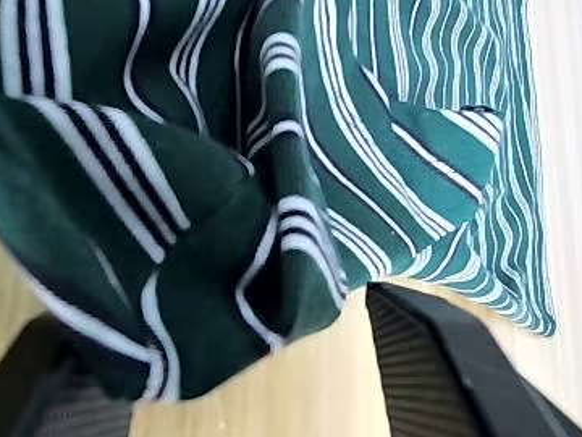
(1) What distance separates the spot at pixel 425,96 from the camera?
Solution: 24.9cm.
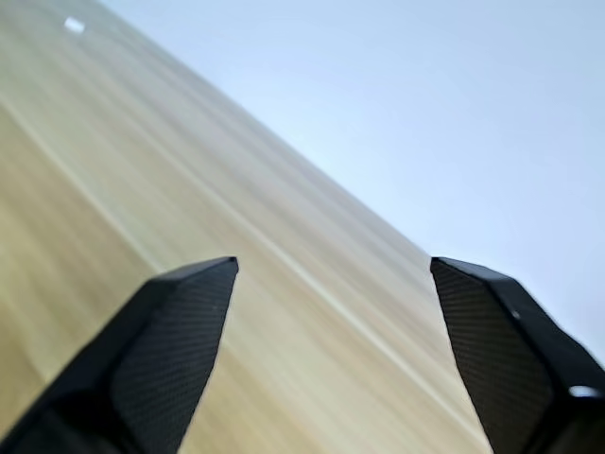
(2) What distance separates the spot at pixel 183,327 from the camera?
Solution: 6.8cm.
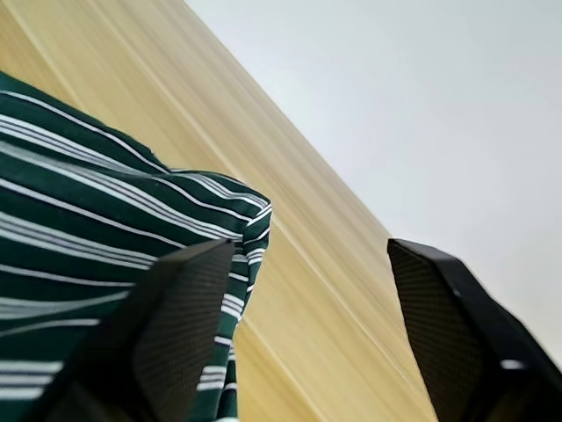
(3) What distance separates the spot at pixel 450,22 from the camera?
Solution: 42.0cm.
